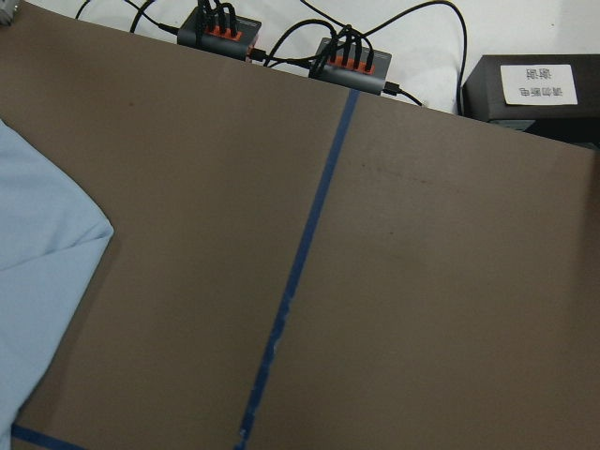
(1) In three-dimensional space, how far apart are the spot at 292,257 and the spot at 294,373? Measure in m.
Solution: 0.104
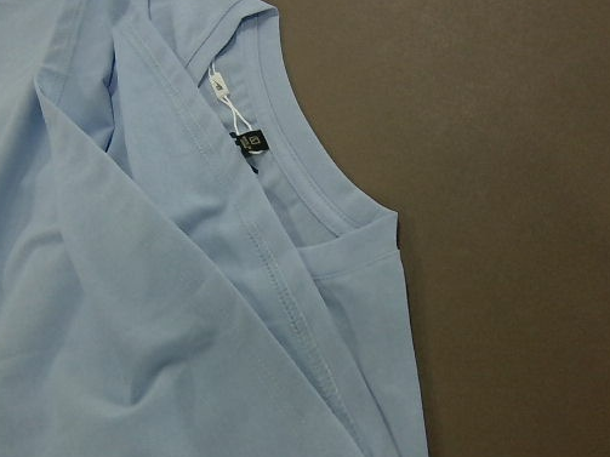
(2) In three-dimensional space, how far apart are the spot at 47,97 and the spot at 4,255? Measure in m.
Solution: 0.108
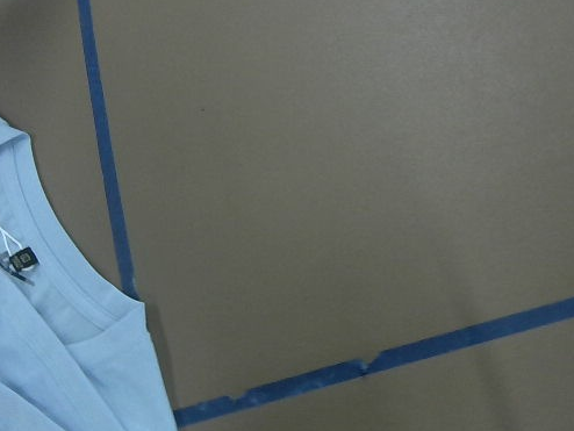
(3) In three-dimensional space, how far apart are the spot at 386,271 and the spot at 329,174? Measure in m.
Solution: 0.069
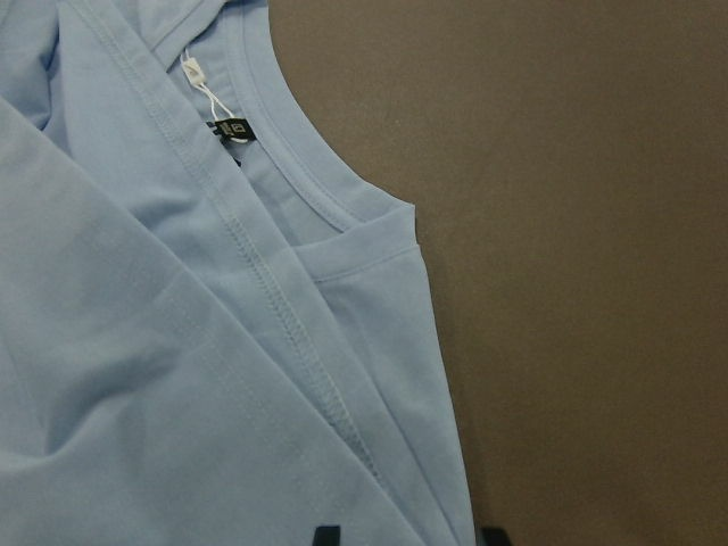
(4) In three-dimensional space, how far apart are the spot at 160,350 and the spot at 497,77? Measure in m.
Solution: 0.186
